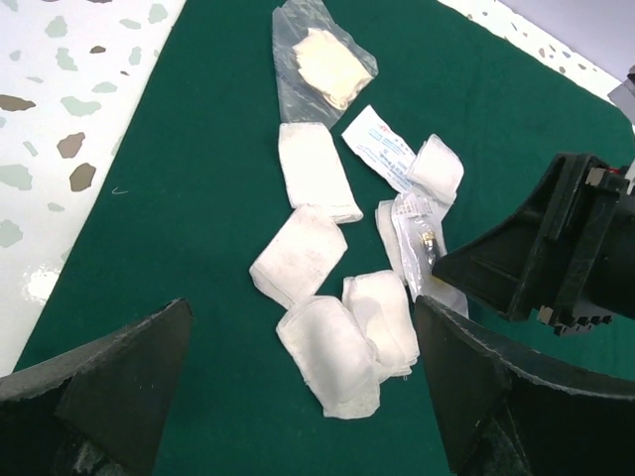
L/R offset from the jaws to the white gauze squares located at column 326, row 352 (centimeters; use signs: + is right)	1.0
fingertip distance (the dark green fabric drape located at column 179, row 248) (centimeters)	12.9
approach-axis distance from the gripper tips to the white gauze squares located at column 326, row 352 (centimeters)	2.9
